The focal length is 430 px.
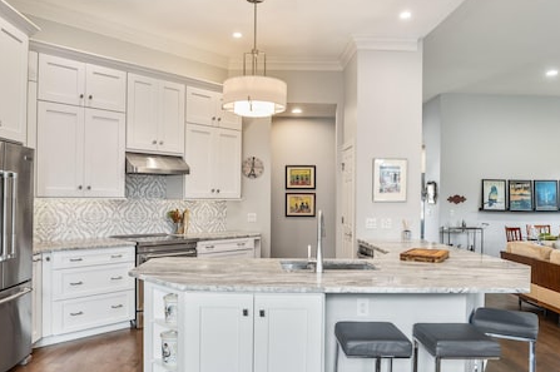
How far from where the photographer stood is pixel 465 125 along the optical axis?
30.6ft

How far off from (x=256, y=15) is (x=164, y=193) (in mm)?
2433

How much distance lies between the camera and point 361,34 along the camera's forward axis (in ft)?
16.4

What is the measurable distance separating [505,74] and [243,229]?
5466 millimetres

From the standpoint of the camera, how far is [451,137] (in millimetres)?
9306

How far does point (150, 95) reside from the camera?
491 centimetres

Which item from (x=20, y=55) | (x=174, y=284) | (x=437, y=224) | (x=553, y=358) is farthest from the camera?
(x=437, y=224)

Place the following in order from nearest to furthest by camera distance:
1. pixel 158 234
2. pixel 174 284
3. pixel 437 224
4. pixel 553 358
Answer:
pixel 174 284
pixel 553 358
pixel 158 234
pixel 437 224

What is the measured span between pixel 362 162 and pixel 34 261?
354 cm

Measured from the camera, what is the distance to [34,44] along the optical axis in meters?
3.92

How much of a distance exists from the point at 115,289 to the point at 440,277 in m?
3.15

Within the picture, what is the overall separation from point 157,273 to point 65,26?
325 centimetres

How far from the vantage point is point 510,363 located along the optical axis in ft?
12.8

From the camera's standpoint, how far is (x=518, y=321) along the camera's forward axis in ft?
8.92

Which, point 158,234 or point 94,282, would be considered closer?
point 94,282

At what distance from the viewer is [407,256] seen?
358 cm

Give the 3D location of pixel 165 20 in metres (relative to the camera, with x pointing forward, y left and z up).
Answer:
(4.76, 1.29, 1.86)

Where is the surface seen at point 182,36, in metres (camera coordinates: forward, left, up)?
(5.25, 1.22, 1.85)

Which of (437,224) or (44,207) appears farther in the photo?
(437,224)

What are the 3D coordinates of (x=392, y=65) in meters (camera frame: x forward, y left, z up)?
(5.09, -1.31, 1.41)

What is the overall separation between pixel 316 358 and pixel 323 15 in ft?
11.3

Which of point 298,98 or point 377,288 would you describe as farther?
point 298,98

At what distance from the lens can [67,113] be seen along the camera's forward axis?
165 inches
